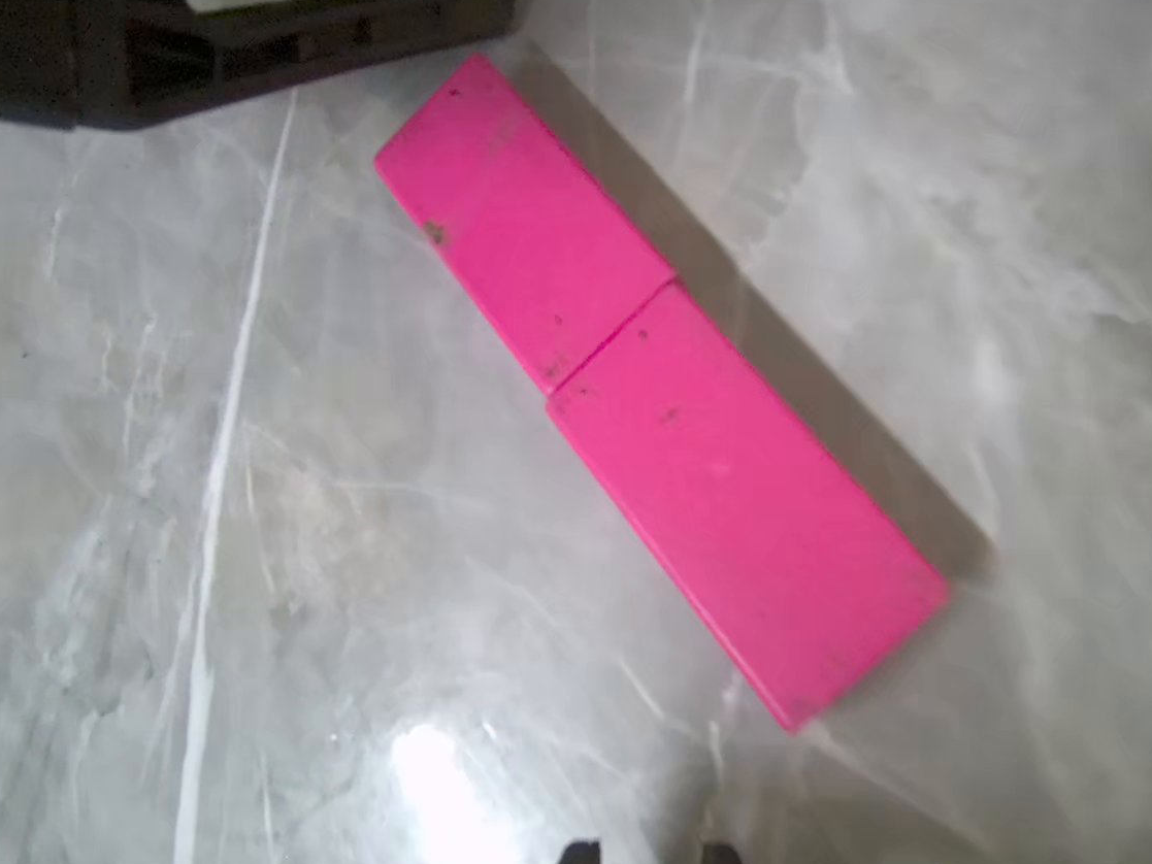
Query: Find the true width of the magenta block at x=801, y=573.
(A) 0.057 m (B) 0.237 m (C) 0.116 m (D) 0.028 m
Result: D
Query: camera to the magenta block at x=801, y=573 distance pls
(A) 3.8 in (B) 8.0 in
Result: A
